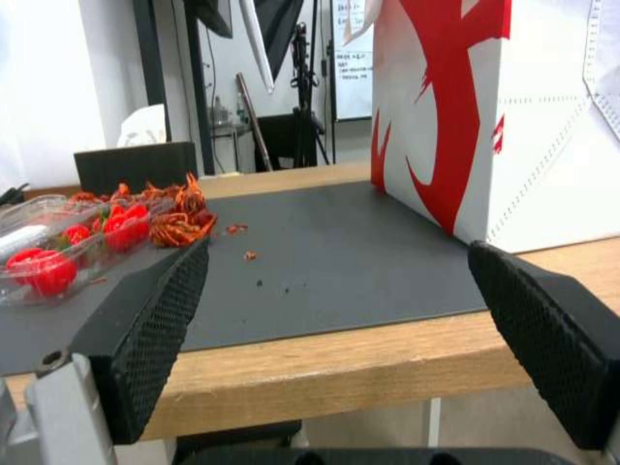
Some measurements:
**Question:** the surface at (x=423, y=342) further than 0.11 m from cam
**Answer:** Yes

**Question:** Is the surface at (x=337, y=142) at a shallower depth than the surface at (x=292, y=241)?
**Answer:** No

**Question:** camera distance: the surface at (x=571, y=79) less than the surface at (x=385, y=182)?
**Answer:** Yes

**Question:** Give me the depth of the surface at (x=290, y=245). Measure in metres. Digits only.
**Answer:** 0.339

